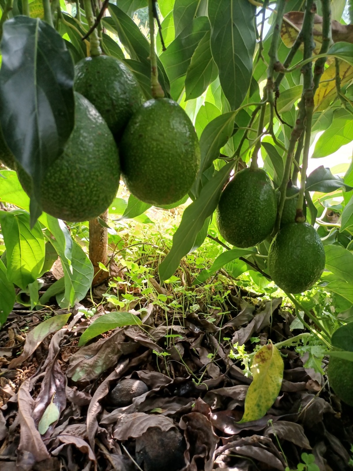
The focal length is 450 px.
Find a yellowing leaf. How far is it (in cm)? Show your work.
Position in the image: (263, 383)
Opposite edges: (253, 420), (274, 345)
Size in the image = sqrt((274 - 253)^2 + (420 - 345)^2) = 78 px
Actual size: about 11.5 cm
Distance from the camera = focal length * actual size / size in the image = 450 * 11.5 / 78 = 66.3 cm
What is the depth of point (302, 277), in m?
0.566
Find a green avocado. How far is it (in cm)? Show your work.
Position in the image: (81, 170)
Opposite edges: (64, 220), (98, 112)
Size in the image = sqrt((98 - 64)^2 + (220 - 112)^2) = 113 px
Actual size: about 9.6 cm
Distance from the camera = focal length * actual size / size in the image = 450 * 9.6 / 113 = 38.2 cm
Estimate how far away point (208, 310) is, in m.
0.980
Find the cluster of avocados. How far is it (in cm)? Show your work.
Position in the image: (259, 224)
Opposite edges: (230, 181), (315, 281)
Size in the image = sqrt((315 - 230)^2 + (281 - 181)^2) = 131 px
Actual size: about 16.4 cm
Distance from the camera = focal length * actual size / size in the image = 450 * 16.4 / 131 = 56.3 cm
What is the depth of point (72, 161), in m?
0.373
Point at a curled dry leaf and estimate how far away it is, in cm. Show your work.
Position in the image: (139, 424)
Opposite edges: (114, 429), (171, 420)
Size in the image = sqrt((171 - 114)^2 + (429 - 420)^2) = 58 px
Actual size: about 9.1 cm
Distance from the camera = focal length * actual size / size in the image = 450 * 9.1 / 58 = 70.6 cm
